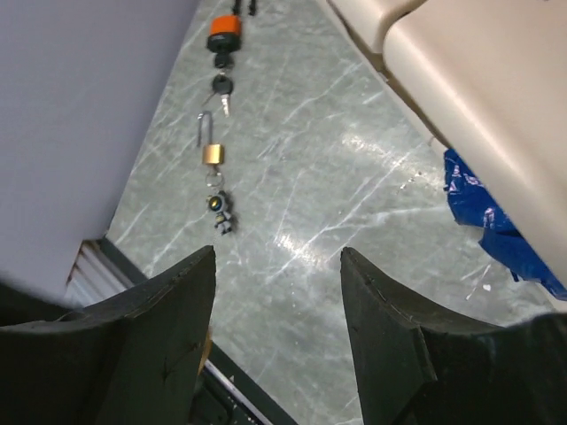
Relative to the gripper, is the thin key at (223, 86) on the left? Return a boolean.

True

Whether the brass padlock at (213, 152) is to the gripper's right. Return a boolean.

False

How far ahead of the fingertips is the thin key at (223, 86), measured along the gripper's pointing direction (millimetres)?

357

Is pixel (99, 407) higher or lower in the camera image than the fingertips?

Lower

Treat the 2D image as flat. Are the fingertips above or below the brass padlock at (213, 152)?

Below

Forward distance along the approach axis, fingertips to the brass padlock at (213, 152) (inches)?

11.2

